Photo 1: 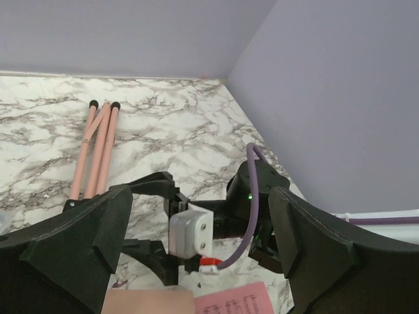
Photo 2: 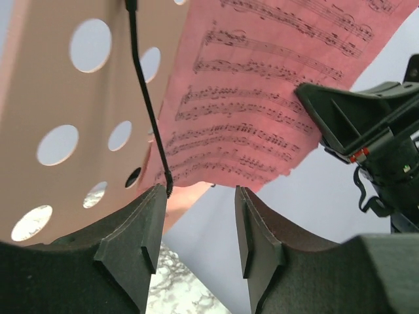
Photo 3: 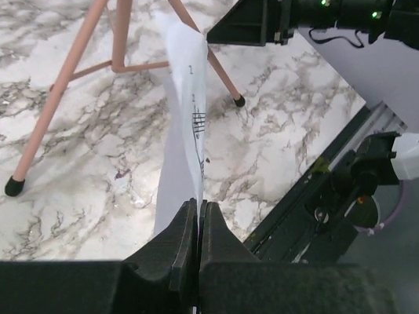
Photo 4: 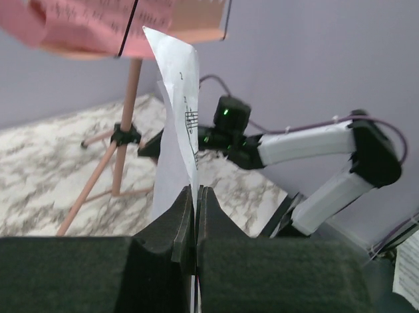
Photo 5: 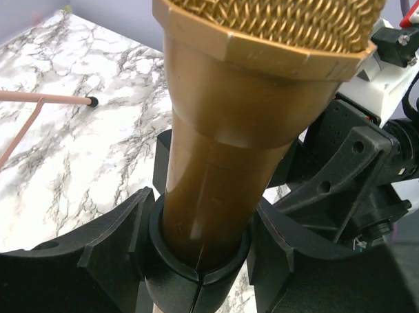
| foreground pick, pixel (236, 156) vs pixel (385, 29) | pixel (236, 156) |
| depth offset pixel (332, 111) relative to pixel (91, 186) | -25.2 cm |
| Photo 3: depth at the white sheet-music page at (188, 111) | 12.4 cm |
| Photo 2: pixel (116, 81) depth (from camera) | 12.2 cm |
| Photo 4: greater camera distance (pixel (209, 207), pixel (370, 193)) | pixel (370, 193) |
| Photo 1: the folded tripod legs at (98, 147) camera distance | 50.0 cm |
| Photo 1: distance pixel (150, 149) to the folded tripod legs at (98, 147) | 13.8 cm |
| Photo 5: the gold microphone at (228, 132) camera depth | 7.1 cm |
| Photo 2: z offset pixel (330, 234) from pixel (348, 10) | 46.7 cm |
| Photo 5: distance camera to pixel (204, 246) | 10.9 cm |
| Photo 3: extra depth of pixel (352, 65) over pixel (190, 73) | 64.4 cm |
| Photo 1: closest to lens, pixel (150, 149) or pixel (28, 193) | pixel (28, 193) |
